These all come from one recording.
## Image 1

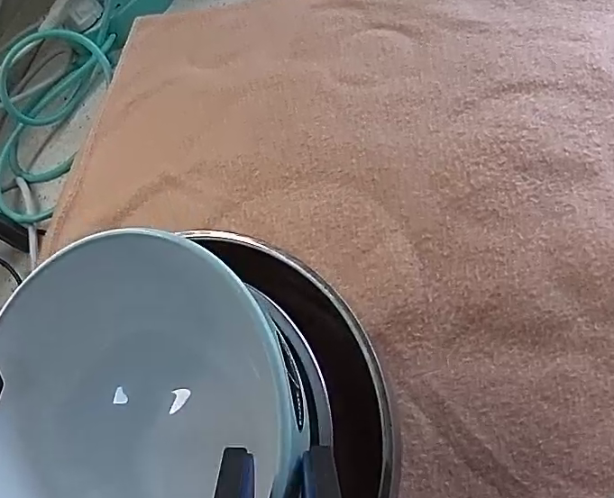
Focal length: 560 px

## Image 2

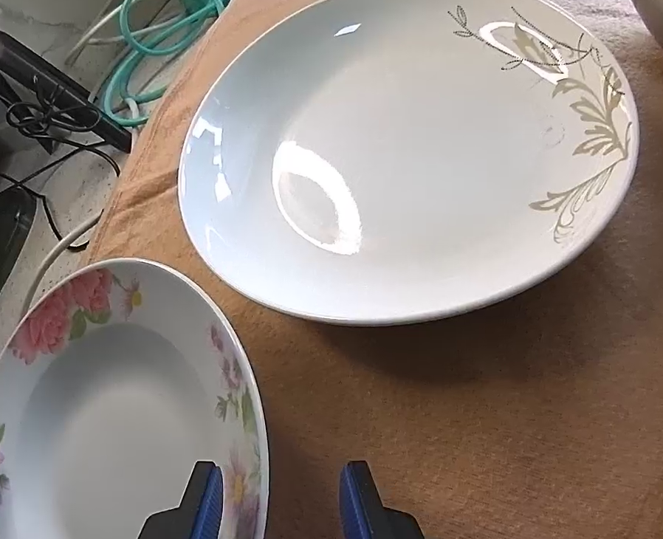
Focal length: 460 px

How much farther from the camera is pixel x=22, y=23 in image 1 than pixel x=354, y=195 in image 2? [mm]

320 mm.

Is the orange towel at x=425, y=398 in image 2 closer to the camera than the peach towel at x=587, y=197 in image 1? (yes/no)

Yes.

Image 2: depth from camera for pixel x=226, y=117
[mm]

202 mm.

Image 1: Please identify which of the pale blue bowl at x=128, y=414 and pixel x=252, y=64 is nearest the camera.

The pale blue bowl at x=128, y=414.

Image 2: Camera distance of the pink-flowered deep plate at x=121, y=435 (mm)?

163 mm.

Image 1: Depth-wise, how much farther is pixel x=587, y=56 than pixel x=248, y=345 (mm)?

97 mm.

